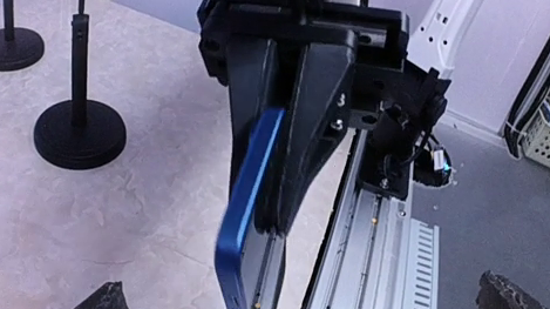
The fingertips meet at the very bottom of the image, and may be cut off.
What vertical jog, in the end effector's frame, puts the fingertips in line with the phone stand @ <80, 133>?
131 mm down
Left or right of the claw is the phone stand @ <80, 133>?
left
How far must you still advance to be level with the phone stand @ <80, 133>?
303 mm
